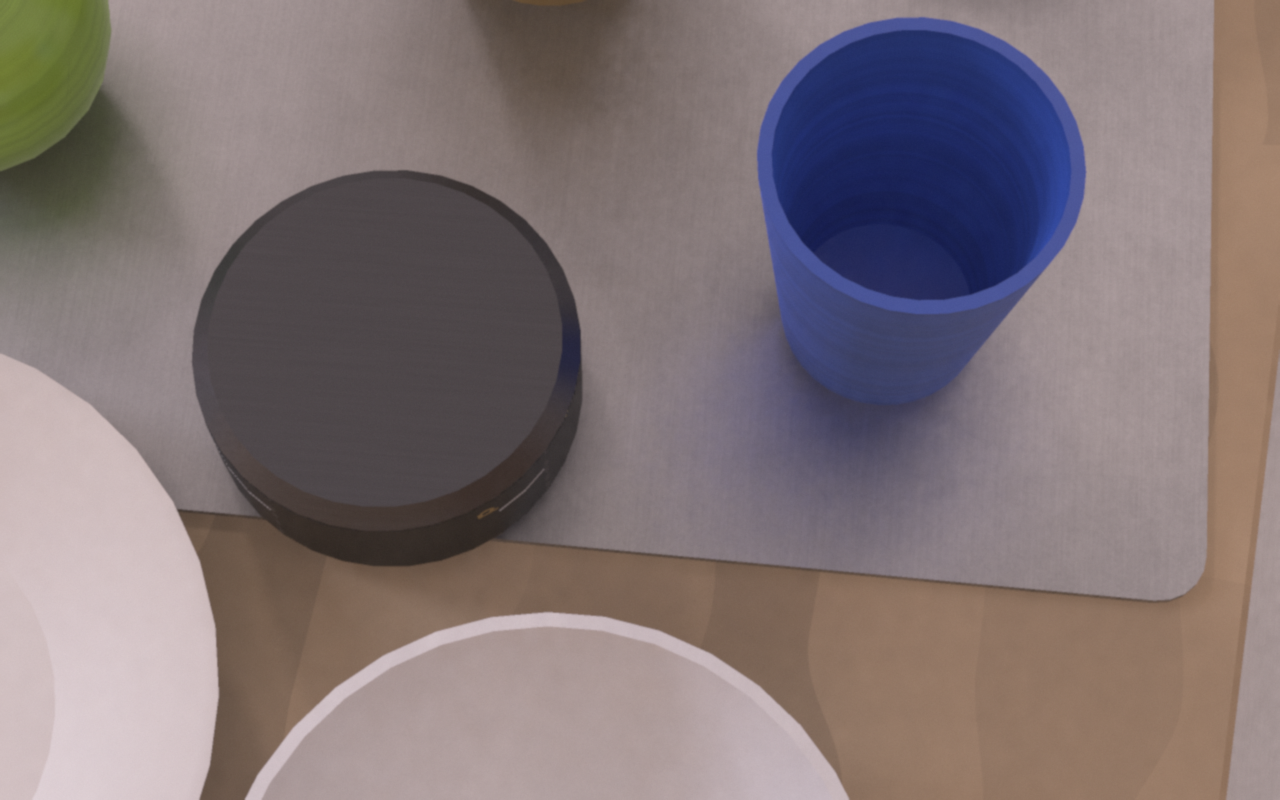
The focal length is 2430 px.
camera depth of the cup located at (x=912, y=200):
56.2 centimetres.
the can located at (x=390, y=367) depth (from camera):
52.6 centimetres.
sensor-to-pixel (x=1040, y=142) distance:
51.1 centimetres.
pixel (x=155, y=571) camera depth:
52.9 centimetres.
pixel (x=459, y=8) depth value:
59.6 centimetres.
sensor-to-pixel (x=88, y=302) distance:
56.8 centimetres.
